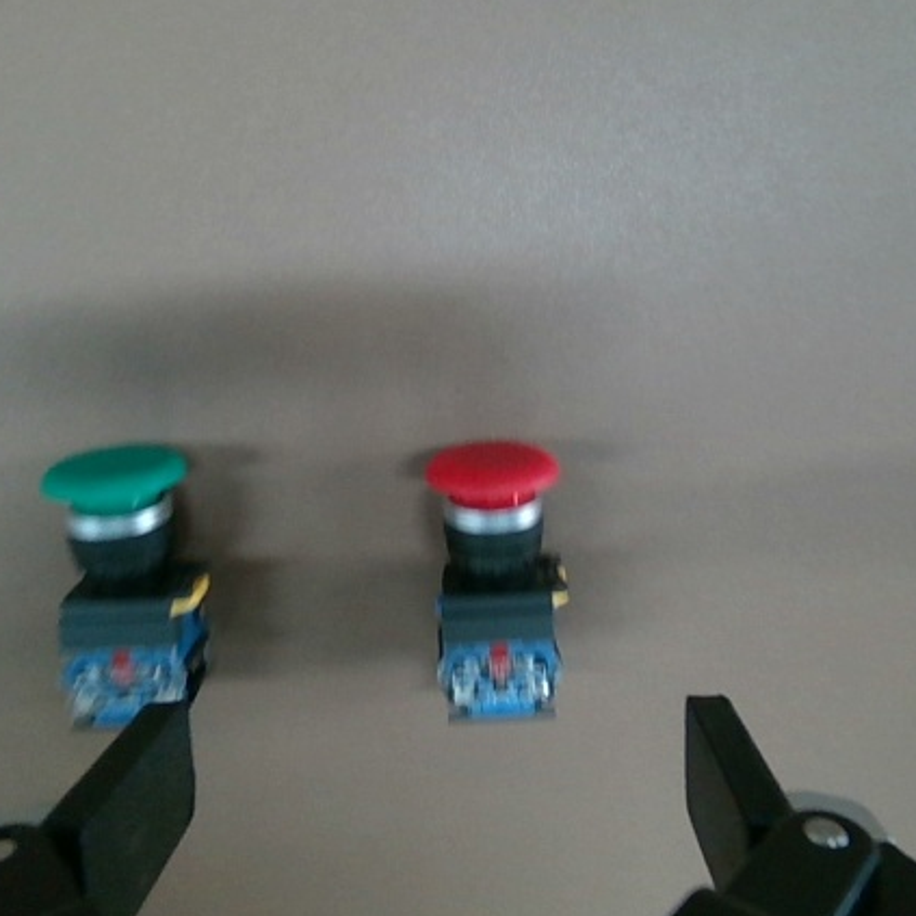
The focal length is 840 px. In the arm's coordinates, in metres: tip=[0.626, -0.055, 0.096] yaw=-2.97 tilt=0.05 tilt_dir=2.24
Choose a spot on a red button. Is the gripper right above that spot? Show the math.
Red button: at (481, 475)
Going straight down, the gripper lands at: (448, 563)
Error right in the image ≈ 0.010 m
Error up in the image ≈ 0.027 m
Image right, in the arm's axes = (cos(yaw), sin(yaw)) = (cos(-2.97), sin(-2.97)) = (-0.985, -0.171)
Image up, in the arm's axes = (-sin(yaw), cos(yaw)) = (0.171, -0.985)
Move = error right × image right + error up × image up = 0.010 × (-0.985, -0.171) + 0.027 × (0.171, -0.985) = (-0.005, -0.028) m
Target = tip + move = (0.626, -0.055) + (-0.005, -0.028) = (0.621, -0.083) m
Distance to move = √((-0.005)² + (-0.028)²) = 0.028 m
Lined up (within 0.02 m)? 0.028 ≥ 0.02, so no
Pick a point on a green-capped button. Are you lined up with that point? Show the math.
Green-capped button: at (122, 479)
Going straight down, the gripper lands at: (448, 563)
Error right in the image ≈ -0.091 m
Error up in the image ≈ 0.029 m
Image right, in the arm's axes = (cos(yaw), sin(yaw)) = (cos(-2.97), sin(-2.97)) = (-0.985, -0.171)
Image up, in the arm's axes = (-sin(yaw), cos(yaw)) = (0.171, -0.985)
Move = error right × image right + error up × image up = -0.091 × (-0.985, -0.171) + 0.029 × (0.171, -0.985) = (0.095, -0.013) m
Target = tip + move = (0.626, -0.055) + (0.095, -0.013) = (0.721, -0.068) m
Distance to move = √(0.095² + (-0.013)²) = 0.096 m
Lined up (within 0.02 m)? 0.096 ≥ 0.02, so no
